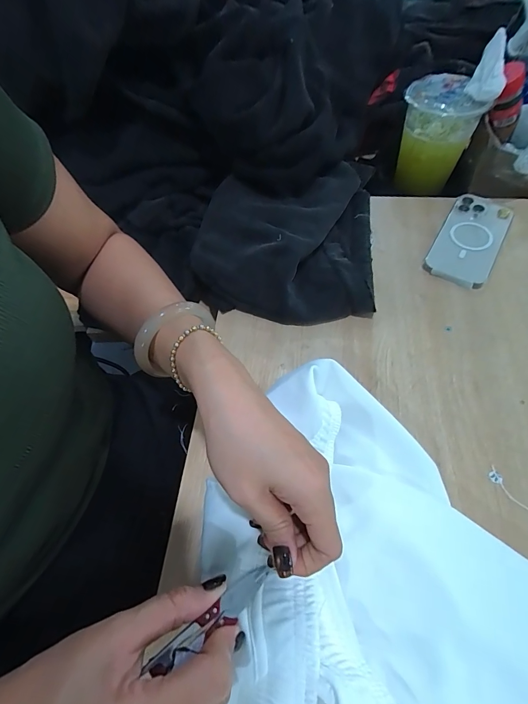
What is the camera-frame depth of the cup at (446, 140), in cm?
54.6
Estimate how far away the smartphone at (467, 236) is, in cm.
46.6
